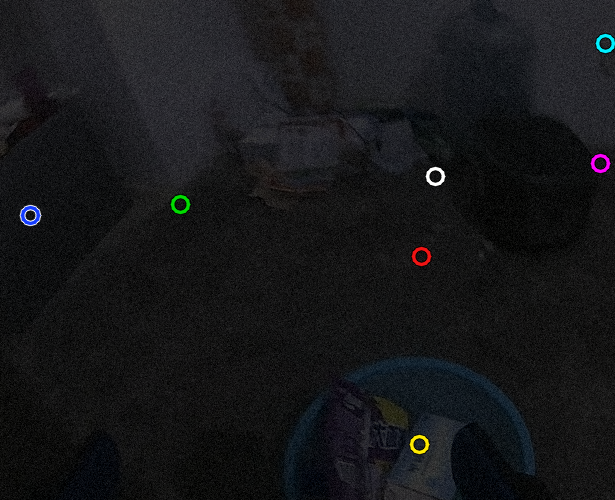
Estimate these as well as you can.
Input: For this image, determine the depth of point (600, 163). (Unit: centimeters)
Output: 104.7
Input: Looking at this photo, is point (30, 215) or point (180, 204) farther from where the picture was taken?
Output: point (180, 204)
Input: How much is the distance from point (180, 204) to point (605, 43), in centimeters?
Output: 131.4
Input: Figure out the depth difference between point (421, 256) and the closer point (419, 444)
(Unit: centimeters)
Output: 47.5
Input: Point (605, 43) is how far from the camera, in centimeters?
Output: 89.4
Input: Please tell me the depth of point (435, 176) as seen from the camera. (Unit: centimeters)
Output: 110.8
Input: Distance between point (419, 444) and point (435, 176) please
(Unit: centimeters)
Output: 81.5
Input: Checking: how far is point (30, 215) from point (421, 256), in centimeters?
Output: 97.6
